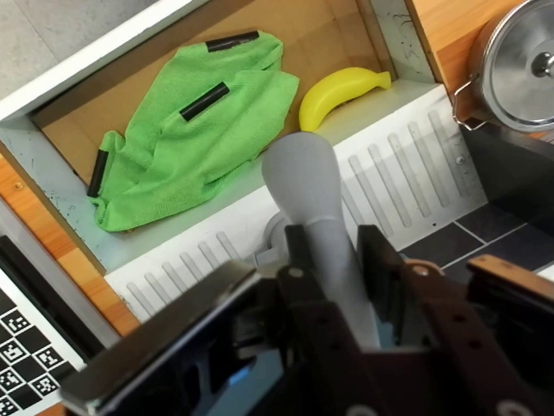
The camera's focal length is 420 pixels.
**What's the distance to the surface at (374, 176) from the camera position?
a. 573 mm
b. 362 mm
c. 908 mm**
b

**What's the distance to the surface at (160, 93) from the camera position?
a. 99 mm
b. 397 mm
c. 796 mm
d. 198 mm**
b

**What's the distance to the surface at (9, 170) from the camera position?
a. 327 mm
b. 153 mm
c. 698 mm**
a

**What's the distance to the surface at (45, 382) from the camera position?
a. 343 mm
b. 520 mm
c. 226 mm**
a

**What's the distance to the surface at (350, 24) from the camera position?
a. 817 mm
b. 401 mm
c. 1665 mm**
b

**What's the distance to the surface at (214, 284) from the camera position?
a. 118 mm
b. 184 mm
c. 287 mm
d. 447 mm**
a

